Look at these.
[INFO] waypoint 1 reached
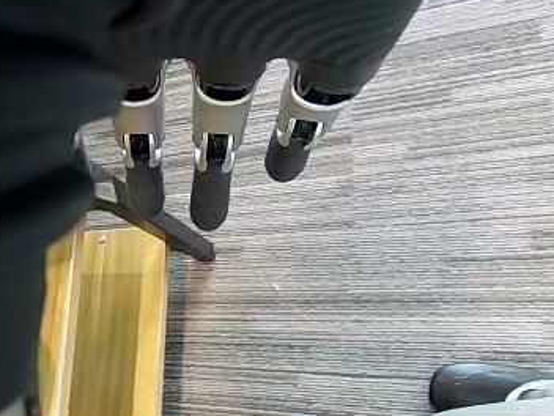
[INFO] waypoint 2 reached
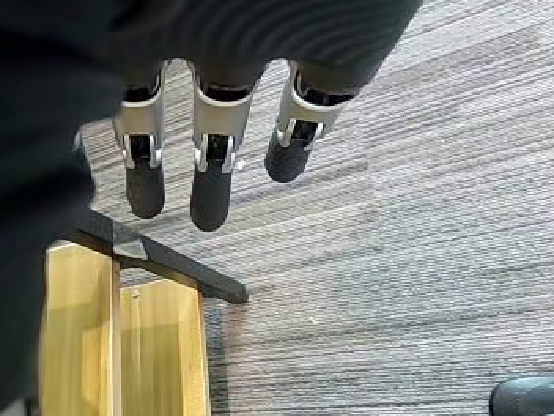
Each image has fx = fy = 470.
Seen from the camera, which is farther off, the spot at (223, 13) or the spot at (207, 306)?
The spot at (207, 306).
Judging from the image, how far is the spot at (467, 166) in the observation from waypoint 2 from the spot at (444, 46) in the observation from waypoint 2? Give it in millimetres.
Roughly 166 mm.
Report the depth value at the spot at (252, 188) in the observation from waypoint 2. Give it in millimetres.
Roughly 701 mm.
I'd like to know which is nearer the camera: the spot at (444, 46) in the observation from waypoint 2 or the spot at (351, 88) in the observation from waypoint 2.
The spot at (351, 88) in the observation from waypoint 2.
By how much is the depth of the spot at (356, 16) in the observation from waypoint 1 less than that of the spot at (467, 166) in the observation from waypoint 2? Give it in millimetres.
537 mm.
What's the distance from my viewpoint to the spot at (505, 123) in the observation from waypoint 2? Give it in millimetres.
Roughly 616 mm.
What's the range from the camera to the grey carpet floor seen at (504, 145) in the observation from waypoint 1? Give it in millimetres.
Roughly 596 mm.
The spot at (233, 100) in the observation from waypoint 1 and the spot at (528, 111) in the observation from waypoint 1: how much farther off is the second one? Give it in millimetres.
Roughly 479 mm.
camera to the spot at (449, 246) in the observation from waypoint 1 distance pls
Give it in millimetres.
Roughly 577 mm.
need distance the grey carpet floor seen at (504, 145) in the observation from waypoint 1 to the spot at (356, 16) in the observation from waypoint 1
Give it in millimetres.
Roughly 570 mm.
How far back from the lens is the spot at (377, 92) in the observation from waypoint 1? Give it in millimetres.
Roughly 648 mm.
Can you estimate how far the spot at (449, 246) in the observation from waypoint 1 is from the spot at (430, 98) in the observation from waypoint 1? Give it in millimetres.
Roughly 182 mm.
